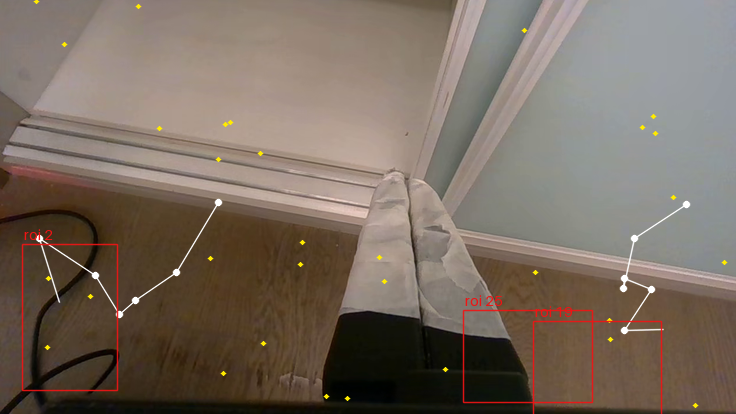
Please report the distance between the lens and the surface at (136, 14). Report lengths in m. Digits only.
0.82
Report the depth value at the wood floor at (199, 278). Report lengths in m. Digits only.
0.70
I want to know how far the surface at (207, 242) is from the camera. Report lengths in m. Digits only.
0.72
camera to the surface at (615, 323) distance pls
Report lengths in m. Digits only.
0.70
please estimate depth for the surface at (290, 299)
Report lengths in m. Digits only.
0.69
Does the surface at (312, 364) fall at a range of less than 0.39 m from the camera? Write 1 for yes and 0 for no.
0
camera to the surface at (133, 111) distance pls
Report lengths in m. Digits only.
0.73
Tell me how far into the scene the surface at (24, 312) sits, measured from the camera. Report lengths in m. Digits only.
0.66
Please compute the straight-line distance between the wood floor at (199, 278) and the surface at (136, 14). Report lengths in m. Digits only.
0.61
